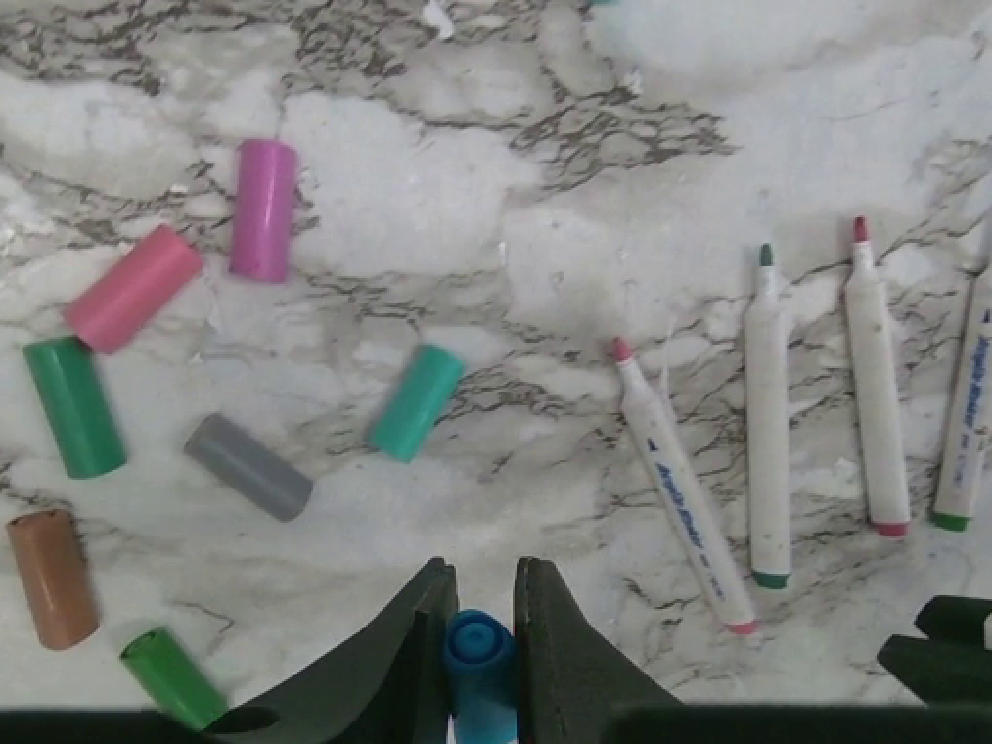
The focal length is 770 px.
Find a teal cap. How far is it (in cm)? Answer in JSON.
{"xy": [431, 380], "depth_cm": 19.6}
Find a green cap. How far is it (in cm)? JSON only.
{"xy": [161, 666], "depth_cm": 18.7}
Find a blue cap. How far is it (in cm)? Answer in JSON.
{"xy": [480, 651], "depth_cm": 12.7}
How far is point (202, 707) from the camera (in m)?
0.195
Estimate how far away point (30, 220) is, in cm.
16.2
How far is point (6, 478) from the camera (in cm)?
17.1
